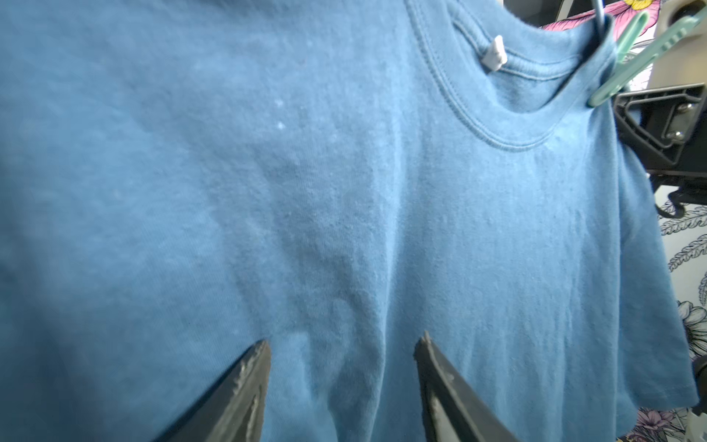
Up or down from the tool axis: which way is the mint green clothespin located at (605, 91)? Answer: Up.
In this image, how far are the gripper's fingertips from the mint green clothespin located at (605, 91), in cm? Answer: 25.7 cm.
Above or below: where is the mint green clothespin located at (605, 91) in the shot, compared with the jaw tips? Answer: Above.
